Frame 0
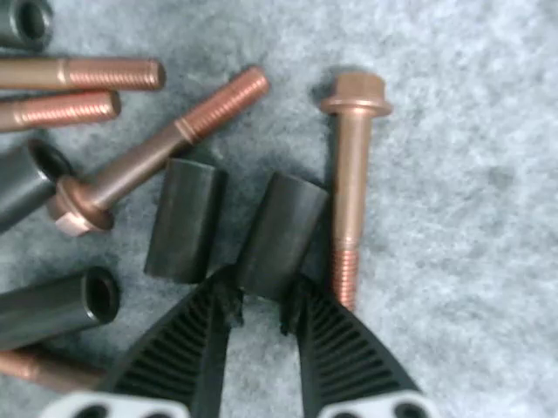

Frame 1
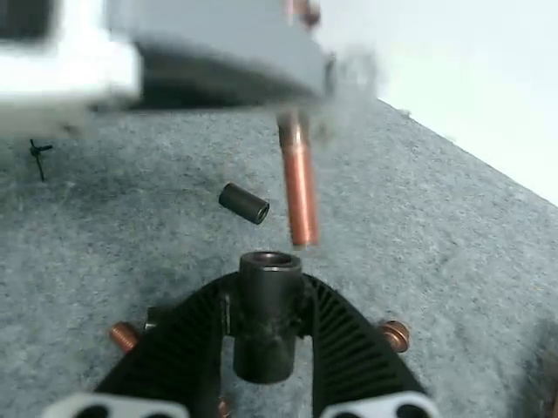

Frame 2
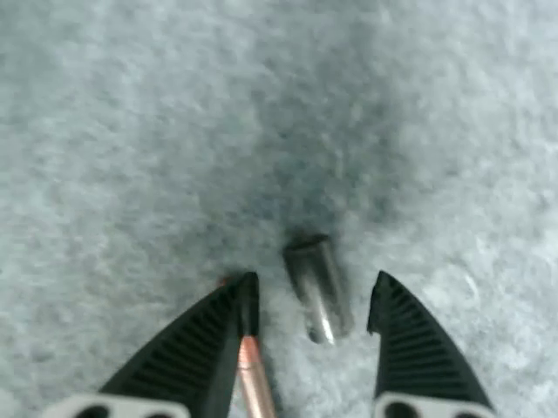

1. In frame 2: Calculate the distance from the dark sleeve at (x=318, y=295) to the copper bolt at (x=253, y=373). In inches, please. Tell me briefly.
I'd say 1.4 in.
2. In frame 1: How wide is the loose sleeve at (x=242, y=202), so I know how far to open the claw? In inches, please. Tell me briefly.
Roughly 0.7 in.
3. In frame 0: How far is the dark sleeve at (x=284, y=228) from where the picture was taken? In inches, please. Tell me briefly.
The depth is 4.1 in.
